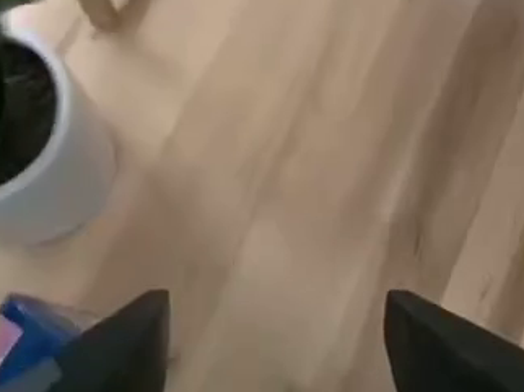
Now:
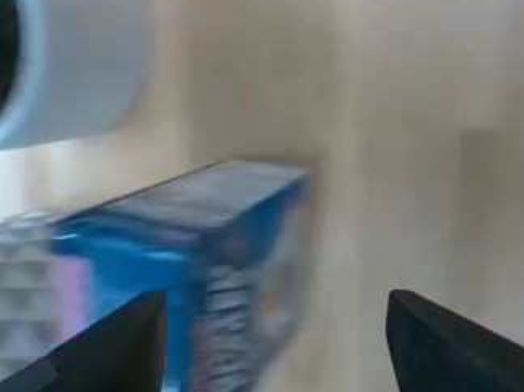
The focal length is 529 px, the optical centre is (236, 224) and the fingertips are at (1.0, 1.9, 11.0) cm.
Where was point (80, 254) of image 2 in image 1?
[16, 321]
